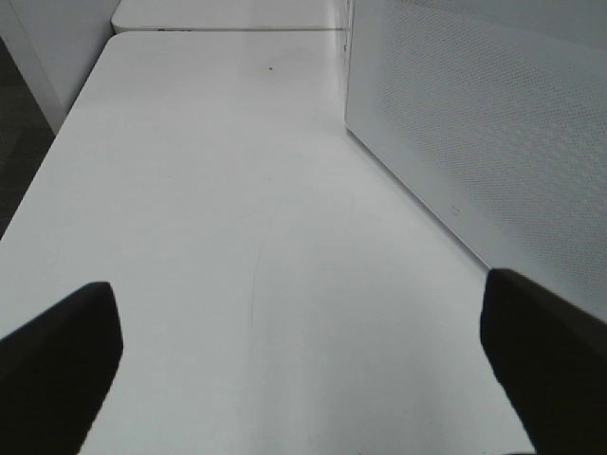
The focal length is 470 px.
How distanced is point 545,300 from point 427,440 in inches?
10.34

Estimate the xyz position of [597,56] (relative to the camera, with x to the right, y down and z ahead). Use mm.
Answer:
(158, -80, 252)

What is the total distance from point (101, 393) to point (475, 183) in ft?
1.089

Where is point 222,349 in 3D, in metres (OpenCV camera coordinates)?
(-0.062, 0.112, 0.369)

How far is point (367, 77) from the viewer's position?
0.462m

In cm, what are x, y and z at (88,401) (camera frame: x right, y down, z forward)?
(-4.7, 4.3, 10.5)

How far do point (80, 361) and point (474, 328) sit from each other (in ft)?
1.095

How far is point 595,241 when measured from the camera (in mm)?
296

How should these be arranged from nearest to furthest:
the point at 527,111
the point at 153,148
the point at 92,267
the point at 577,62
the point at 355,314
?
the point at 577,62, the point at 527,111, the point at 355,314, the point at 92,267, the point at 153,148

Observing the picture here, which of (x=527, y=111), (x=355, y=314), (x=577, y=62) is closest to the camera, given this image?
(x=577, y=62)

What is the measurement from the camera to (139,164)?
1.689 feet

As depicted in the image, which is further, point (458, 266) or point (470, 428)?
point (458, 266)

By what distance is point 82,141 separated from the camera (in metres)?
0.545

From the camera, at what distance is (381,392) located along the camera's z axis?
13.47 inches

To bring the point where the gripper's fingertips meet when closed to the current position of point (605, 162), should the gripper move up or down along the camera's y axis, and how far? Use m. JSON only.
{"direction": "up", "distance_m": 0.057}

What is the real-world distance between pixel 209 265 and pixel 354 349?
0.148 metres

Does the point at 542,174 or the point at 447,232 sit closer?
the point at 542,174

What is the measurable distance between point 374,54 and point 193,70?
0.290 metres

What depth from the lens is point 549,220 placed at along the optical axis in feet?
1.061

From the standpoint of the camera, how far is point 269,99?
58.6 cm

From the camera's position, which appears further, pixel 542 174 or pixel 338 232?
pixel 338 232

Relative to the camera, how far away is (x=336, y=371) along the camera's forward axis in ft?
1.161

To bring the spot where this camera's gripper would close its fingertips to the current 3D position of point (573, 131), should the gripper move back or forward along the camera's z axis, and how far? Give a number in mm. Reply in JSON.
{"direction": "forward", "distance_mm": 161}

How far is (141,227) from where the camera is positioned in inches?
17.88

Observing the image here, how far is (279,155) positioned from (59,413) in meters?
0.433

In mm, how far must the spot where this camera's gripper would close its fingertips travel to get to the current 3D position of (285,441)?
240

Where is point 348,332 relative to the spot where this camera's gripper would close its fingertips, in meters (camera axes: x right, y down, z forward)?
(0.037, 0.068, 0.253)
